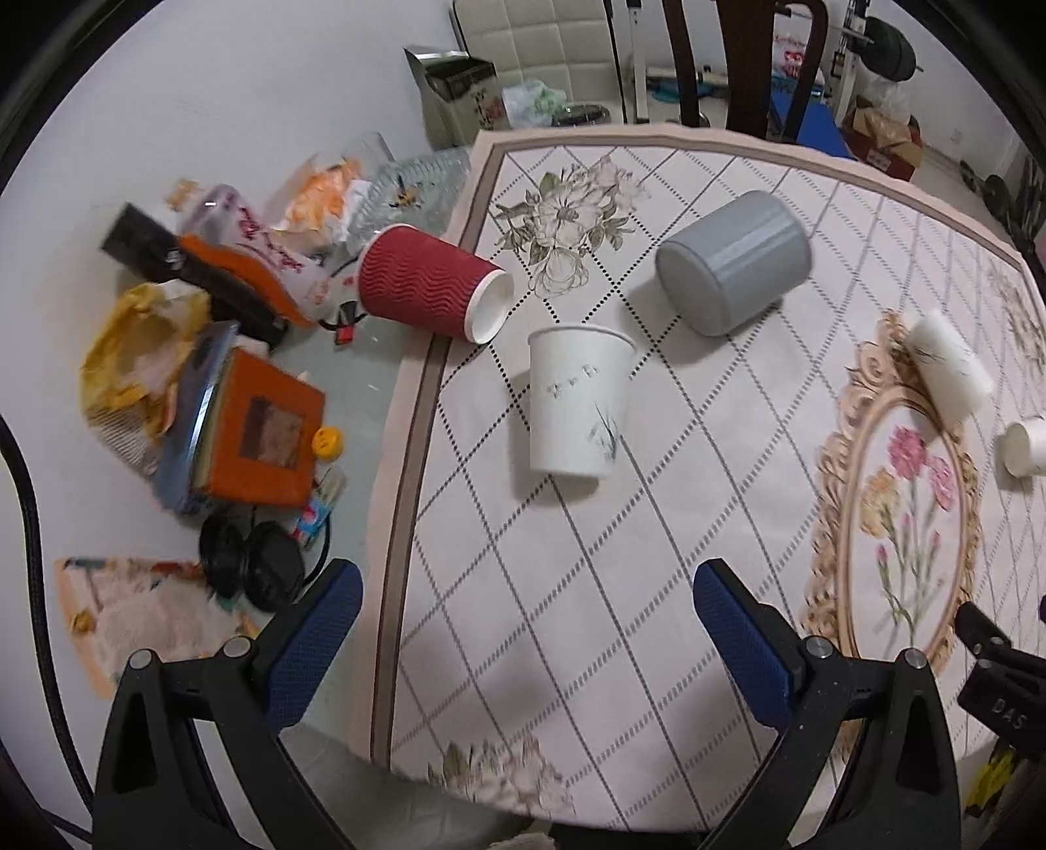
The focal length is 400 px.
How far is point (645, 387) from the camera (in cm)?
28.3
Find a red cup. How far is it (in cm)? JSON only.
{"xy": [416, 278], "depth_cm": 27.1}
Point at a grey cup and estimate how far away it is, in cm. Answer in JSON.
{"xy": [735, 261], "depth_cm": 21.2}
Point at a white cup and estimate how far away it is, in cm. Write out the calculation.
Pixel: (579, 364)
Opposite edges: (568, 475), (584, 324)
Apparent span = sqrt((584 - 568)^2 + (475 - 324)^2) = 152 px
Real span ≈ 8.9 cm
Distance from the camera = focal length * real span / apparent span = 400 * 8.9 / 152 = 23.4 cm
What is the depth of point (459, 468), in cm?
30.2
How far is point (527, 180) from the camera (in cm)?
36.3
